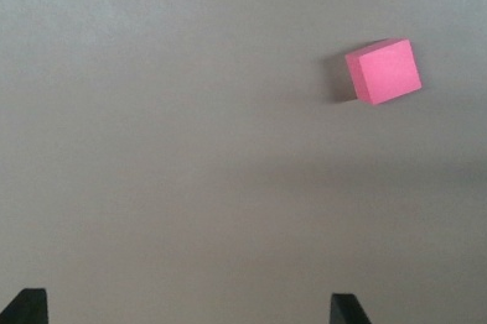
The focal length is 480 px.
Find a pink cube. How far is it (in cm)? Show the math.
Pixel: (384, 74)
Opposite edges: (375, 43), (393, 98)
Size in pixels = √((393 − 375)² + (98 − 43)²) = 58 px
True size ≈ 6.8 cm
Distance from the camera = focal length × true size / size in pixels = 480 × 6.8 / 58 = 56.3 cm
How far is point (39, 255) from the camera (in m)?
0.656
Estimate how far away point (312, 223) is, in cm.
64.4
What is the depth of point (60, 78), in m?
0.607
